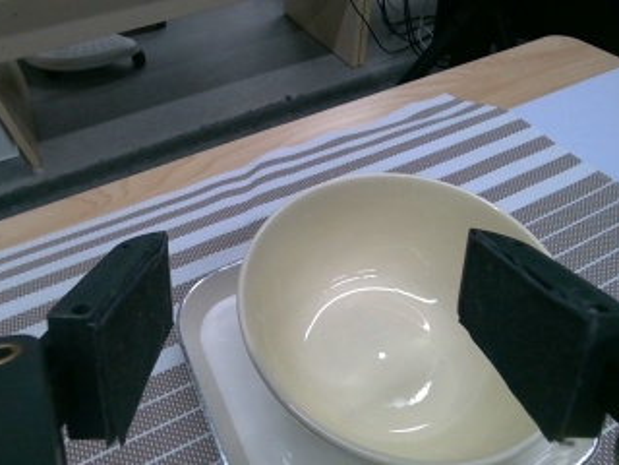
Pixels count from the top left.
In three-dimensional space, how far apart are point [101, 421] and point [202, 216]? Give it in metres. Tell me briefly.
Approximately 0.218 meters.
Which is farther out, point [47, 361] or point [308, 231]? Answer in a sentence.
I'd go with point [308, 231].
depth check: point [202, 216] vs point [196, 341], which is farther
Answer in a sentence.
Point [202, 216] is the farther one.
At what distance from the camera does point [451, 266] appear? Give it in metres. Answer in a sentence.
It's roughly 0.203 meters from the lens.
